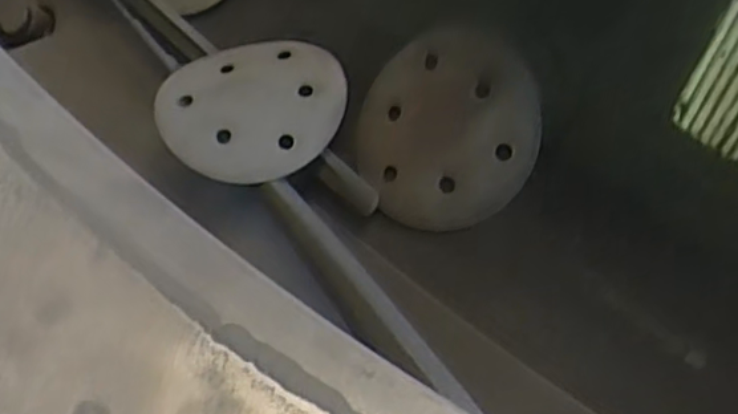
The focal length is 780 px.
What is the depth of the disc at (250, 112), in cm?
50.5
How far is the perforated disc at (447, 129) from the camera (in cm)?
48.1
